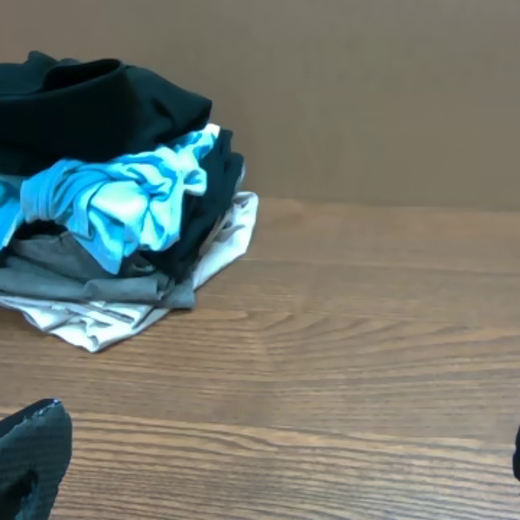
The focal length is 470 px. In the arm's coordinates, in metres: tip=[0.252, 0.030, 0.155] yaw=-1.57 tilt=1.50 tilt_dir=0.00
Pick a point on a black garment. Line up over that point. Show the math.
Black garment: pixel (42, 110)
Where the gripper would land: below the image
Error right in the image ≈ -0.165 m
Error up in the image ≈ 0.245 m
Image right, in the arm's axes = (cos(yaw), sin(yaw)) = (cos(-1.57), sin(-1.57)) = (0.001, -1.000)
Image up, in the arm's axes = (-sin(yaw), cos(yaw)) = (1.000, 0.001)
Move = error right × image right + error up × image up = -0.165 × (0.001, -1.000) + 0.245 × (1.000, 0.001) = (0.245, 0.165) m
Target = tip + move = (0.252, 0.030) + (0.245, 0.165) = (0.497, 0.195) m
Distance to move = √(0.245² + 0.165²) = 0.295 m
Lined up to begin with (within 0.02 m)? 0.295 ≥ 0.02, so no
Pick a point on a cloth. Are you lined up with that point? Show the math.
Cloth: pixel (113, 200)
Where the gripper would land: below the image
Error right in the image ≈ -0.132 m
Error up in the image ≈ 0.253 m
Image right, in the arm's axes = (cos(yaw), sin(yaw)) = (cos(-1.57), sin(-1.57)) = (0.001, -1.000)
Image up, in the arm's axes = (-sin(yaw), cos(yaw)) = (1.000, 0.001)
Move = error right × image right + error up × image up = -0.132 × (0.001, -1.000) + 0.253 × (1.000, 0.001) = (0.253, 0.132) m
Target = tip + move = (0.252, 0.030) + (0.253, 0.132) = (0.505, 0.162) m
Distance to move = √(0.253² + 0.132²) = 0.285 m
Lined up (within 0.02 m)? 0.285 ≥ 0.02, so no
